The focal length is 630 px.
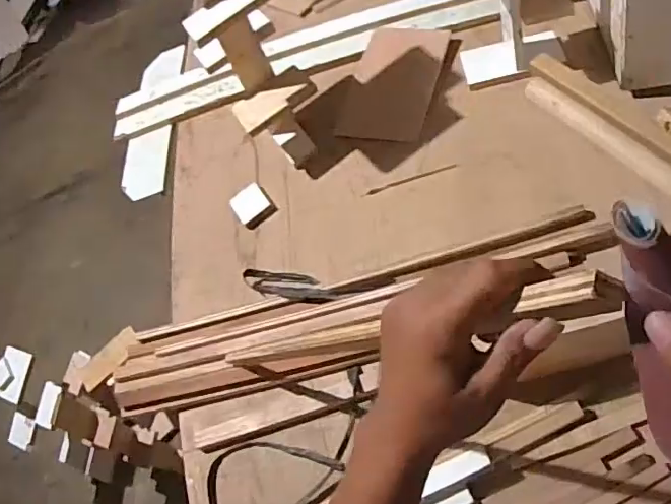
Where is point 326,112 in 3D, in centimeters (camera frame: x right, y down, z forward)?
(-2.3, -26.6, 119.8)

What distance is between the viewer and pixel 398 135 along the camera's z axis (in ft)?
3.743

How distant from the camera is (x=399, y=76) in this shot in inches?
47.03

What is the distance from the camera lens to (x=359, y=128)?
1.156m

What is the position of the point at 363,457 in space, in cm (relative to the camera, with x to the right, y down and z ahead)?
(1.1, 12.6, 37.3)

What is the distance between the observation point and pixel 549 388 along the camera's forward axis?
80.4cm

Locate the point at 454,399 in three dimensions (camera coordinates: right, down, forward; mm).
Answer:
(63, 83, 338)

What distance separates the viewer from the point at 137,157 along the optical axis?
1374 mm

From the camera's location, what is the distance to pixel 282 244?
3.639 feet

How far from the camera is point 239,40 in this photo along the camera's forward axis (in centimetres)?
105.8

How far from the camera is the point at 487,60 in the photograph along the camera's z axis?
114.6 cm

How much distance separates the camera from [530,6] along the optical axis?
1.029 metres
